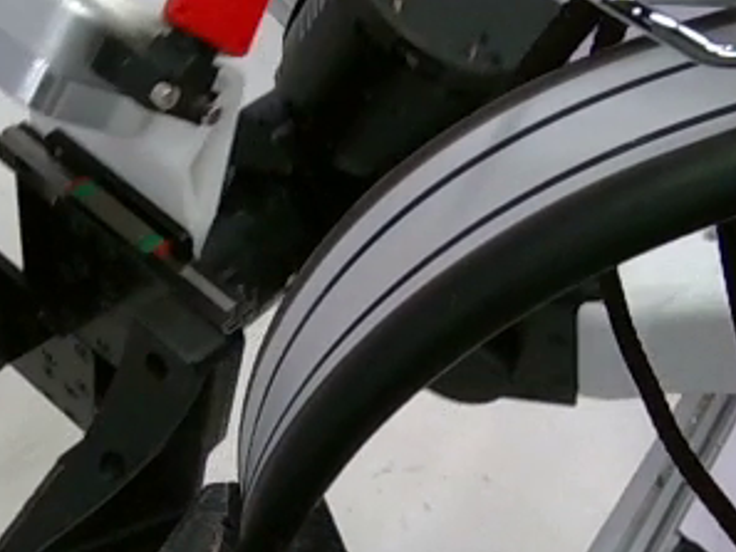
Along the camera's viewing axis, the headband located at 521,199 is 99 millimeters out.
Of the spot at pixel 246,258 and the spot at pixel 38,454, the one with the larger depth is the spot at pixel 38,454.
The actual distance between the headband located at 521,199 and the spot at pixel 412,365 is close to 20 millimeters.
